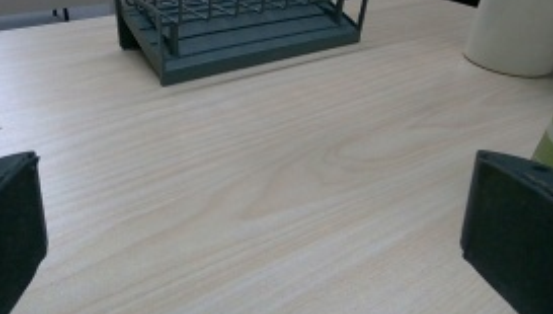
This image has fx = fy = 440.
Of the spot at <229, 102> and the spot at <491, 29>, the one in front from the camera's view is the spot at <229, 102>.
Of the spot at <252, 27> and the spot at <108, 161>, the one in front from the camera's view is the spot at <108, 161>.
Of the spot at <163, 185> and the spot at <497, 266>, the one in front from the camera's view is the spot at <497, 266>.
The spot at <195, 53> lies at roughly three hundred sixty millimetres from the camera.
The spot at <163, 185> lies at a distance from the spot at <195, 53> of about one hundred fifty-six millimetres.
